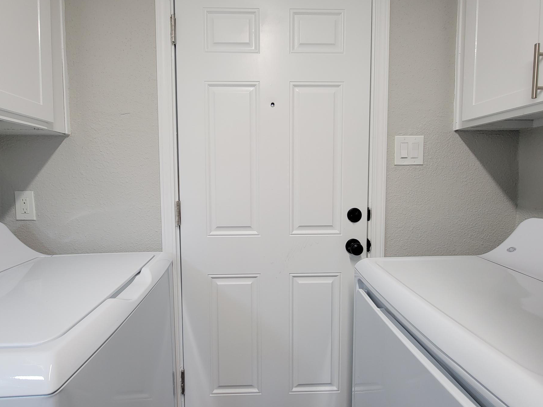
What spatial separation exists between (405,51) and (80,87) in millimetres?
1413

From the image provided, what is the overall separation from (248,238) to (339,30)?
0.99 m

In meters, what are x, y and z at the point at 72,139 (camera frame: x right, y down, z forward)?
(-0.86, -0.28, 1.18)

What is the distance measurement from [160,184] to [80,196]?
355 millimetres

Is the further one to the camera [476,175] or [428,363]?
[476,175]

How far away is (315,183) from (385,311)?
22.5 inches

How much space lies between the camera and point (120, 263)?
1.02m

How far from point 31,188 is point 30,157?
14 centimetres

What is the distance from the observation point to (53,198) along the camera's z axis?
1.20m

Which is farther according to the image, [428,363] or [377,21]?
[377,21]

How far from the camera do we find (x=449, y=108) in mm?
1261

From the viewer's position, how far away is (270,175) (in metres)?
1.23

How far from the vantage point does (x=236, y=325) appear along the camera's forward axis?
1283 mm

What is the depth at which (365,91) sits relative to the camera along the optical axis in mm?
1227

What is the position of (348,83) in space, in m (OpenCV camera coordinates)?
(0.33, -0.53, 1.22)

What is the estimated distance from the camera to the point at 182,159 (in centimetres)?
121

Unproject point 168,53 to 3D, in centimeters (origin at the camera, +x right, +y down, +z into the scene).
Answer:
(-44, -64, 115)

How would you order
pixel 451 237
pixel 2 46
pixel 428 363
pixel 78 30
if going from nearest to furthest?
pixel 428 363 < pixel 2 46 < pixel 78 30 < pixel 451 237

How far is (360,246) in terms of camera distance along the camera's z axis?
1267mm

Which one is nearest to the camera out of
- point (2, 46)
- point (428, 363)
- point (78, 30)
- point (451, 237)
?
point (428, 363)

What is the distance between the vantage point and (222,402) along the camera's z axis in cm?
130

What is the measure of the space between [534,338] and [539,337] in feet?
0.03
